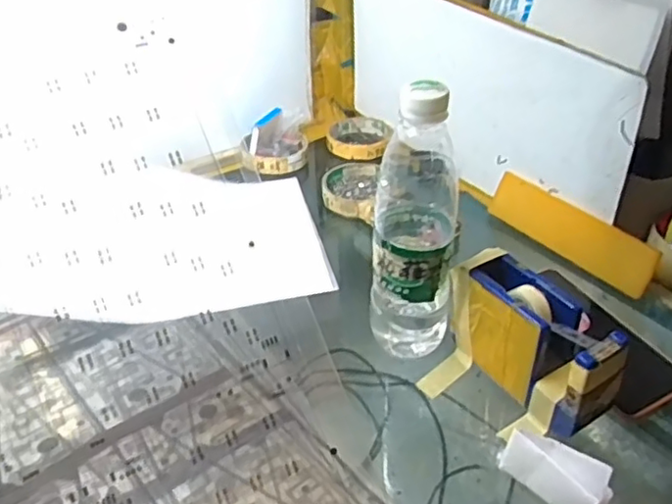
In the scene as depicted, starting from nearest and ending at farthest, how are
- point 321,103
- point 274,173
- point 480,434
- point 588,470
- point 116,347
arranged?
1. point 588,470
2. point 116,347
3. point 480,434
4. point 274,173
5. point 321,103

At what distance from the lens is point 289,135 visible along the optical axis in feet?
2.74

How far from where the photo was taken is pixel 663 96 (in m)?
0.62

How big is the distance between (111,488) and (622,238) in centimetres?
47.6

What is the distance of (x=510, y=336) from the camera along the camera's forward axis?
0.48m

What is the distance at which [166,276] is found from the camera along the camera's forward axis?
0.62 meters

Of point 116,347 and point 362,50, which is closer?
point 116,347

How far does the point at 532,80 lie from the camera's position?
62.1cm

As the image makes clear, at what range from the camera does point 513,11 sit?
28.16 inches

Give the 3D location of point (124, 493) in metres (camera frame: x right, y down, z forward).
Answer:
(-0.137, 0.157, 0.445)

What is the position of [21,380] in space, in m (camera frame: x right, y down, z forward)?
(-0.244, 0.099, 0.529)

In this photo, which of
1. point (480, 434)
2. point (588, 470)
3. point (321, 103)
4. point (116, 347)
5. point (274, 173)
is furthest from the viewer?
point (321, 103)

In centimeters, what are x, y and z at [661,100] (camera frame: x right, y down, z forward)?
(33.4, -15.6, 62.9)

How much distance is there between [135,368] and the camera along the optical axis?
0.54 meters

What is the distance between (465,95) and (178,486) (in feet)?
1.61

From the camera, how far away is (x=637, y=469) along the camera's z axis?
644 millimetres

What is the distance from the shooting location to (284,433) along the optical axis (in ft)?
1.58

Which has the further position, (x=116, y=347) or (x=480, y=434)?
(x=480, y=434)

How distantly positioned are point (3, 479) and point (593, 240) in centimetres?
52.4

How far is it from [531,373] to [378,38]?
1.640 feet

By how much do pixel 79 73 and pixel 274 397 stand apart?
303mm

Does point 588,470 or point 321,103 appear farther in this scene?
point 321,103

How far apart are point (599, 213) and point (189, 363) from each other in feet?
1.33
